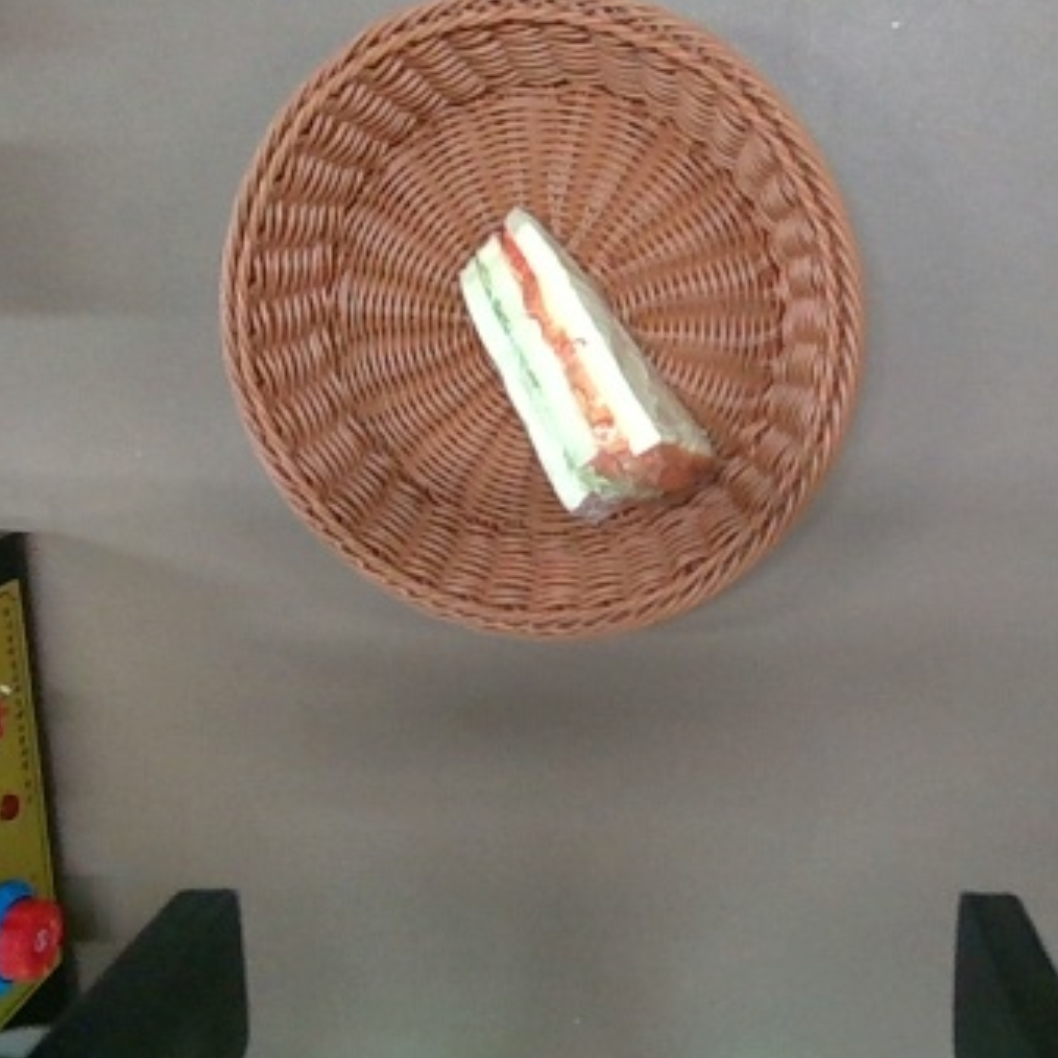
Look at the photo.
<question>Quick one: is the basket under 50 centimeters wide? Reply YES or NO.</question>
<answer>YES.</answer>
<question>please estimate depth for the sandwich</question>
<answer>About 51.0 centimeters.</answer>
